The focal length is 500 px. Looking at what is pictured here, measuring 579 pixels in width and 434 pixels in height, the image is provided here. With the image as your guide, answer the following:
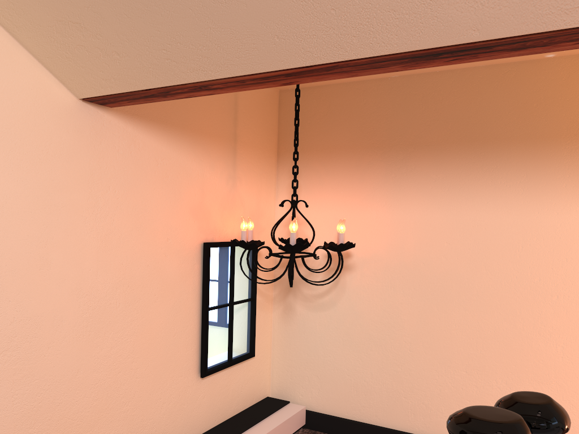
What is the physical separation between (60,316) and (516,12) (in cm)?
157

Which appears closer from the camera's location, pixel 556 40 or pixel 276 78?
pixel 556 40

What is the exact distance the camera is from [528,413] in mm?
838

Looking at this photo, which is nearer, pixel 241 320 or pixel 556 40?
pixel 556 40

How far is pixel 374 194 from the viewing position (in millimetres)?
2610

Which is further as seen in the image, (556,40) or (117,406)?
(117,406)

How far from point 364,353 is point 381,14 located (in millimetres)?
1925

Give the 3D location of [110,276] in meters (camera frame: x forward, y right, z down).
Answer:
(1.86, -0.66, 0.15)

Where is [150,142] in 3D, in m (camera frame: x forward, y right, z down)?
(2.01, -0.56, -0.38)

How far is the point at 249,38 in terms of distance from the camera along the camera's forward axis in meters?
1.27

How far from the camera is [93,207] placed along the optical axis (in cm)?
178

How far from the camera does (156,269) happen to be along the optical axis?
6.79 ft

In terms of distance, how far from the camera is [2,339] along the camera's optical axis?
151 cm

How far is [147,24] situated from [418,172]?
158cm

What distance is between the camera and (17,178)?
1.53 metres

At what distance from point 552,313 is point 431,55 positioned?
5.05ft

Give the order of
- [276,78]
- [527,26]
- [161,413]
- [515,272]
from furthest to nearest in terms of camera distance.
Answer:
[515,272], [161,413], [276,78], [527,26]

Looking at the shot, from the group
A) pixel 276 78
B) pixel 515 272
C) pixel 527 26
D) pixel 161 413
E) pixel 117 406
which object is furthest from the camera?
pixel 515 272

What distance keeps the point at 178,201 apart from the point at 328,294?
101 centimetres

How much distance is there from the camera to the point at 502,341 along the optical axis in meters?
2.33

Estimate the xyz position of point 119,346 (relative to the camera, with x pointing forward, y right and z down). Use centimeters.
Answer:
(192, -65, 42)

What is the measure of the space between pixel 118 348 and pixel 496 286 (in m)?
1.68

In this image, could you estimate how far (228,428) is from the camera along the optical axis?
8.17 feet
